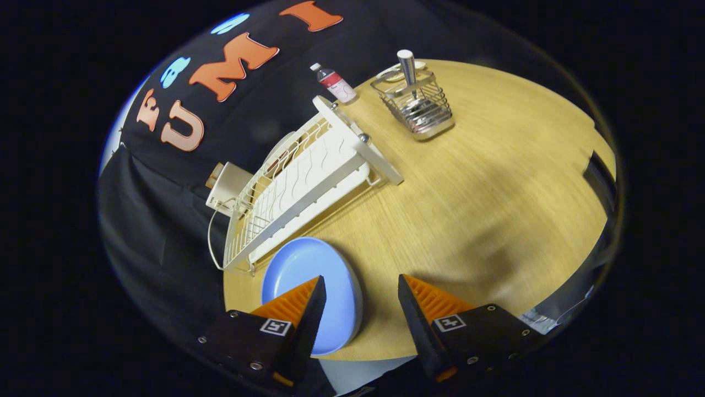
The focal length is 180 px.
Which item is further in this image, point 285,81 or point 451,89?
point 285,81

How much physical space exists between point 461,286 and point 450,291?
0.50 inches

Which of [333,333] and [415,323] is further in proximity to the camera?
[333,333]

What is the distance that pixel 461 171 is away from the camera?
19.5 cm

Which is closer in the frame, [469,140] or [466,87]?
[469,140]

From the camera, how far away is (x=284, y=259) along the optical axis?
10.73 inches

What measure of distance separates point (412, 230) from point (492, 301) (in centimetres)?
13.2

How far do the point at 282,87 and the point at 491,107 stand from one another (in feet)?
2.24

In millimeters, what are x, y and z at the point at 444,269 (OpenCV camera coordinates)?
(89, 74, 157)

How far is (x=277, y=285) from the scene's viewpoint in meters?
0.27

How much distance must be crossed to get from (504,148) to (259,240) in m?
0.39

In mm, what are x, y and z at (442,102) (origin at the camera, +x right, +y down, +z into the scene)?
(119, -166, 191)

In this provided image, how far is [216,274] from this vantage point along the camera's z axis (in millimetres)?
693

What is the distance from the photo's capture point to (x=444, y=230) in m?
0.18

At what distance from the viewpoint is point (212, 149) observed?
623 mm

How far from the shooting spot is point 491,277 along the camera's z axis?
0.405ft

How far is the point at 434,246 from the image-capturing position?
176mm

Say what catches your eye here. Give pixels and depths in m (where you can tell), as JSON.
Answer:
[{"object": "small bottle", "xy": [336, 82], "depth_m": 0.374}, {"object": "white dish rack", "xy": [297, 187], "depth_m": 0.386}, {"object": "spoon", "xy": [409, 69]}, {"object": "wire basket", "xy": [421, 107]}, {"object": "blue plate", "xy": [308, 270], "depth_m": 0.243}]
